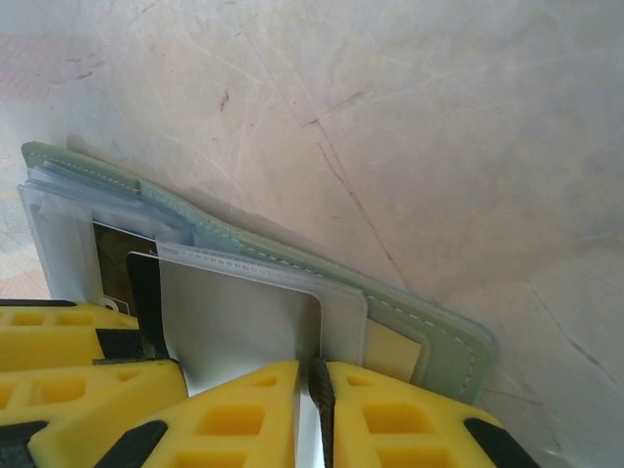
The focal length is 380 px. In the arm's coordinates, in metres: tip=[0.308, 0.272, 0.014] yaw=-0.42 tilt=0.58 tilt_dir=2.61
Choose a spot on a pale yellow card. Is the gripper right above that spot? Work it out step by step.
Pale yellow card: at (390, 349)
Going straight down, the gripper lands at: (313, 379)
Gap right in the picture ≈ 0.017 m
Gap up in the picture ≈ 0.015 m
Picture right, in the arm's axes = (cos(yaw), sin(yaw)) = (cos(-0.42), sin(-0.42)) = (0.913, -0.408)
Picture up, in the arm's axes = (-sin(yaw), cos(yaw)) = (0.408, 0.913)
Move = gap right * picture right + gap up * picture up = 0.017 * (0.913, -0.408) + 0.015 * (0.408, 0.913) = (0.022, 0.007) m
Target = tip + move = (0.308, 0.272) + (0.022, 0.007) = (0.330, 0.279) m
Distance to move = sqrt(0.022^2 + 0.007^2) = 0.023 m
Lined up (within 0.02 m)? 0.023 >= 0.02, so no
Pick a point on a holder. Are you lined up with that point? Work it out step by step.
Holder: at (435, 336)
Going straight down, the gripper lands at: (313, 379)
Gap right in the picture ≈ 0.026 m
Gap up in the picture ≈ 0.021 m
Picture right, in the arm's axes = (cos(yaw), sin(yaw)) = (cos(-0.42), sin(-0.42)) = (0.913, -0.408)
Picture up, in the arm's axes = (-sin(yaw), cos(yaw)) = (0.408, 0.913)
Move = gap right * picture right + gap up * picture up = 0.026 * (0.913, -0.408) + 0.021 * (0.408, 0.913) = (0.032, 0.009) m
Target = tip + move = (0.308, 0.272) + (0.032, 0.009) = (0.340, 0.281) m
Distance to move = sqrt(0.032^2 + 0.009^2) = 0.033 m
Lined up (within 0.02 m)? 0.033 >= 0.02, so no
